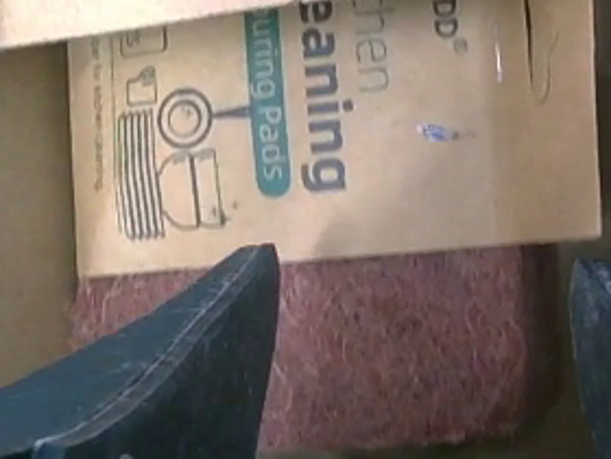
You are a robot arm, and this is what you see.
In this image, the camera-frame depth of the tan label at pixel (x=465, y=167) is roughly one hundred sixty-two millimetres.
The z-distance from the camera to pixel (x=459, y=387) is one hundred sixty-three millimetres.
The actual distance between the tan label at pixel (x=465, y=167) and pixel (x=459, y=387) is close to forty-two millimetres.
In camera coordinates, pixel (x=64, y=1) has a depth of one hundred sixty-three millimetres.
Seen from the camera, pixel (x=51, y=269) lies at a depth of one hundred ninety millimetres.
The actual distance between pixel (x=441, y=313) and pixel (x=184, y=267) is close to fifty-six millimetres.
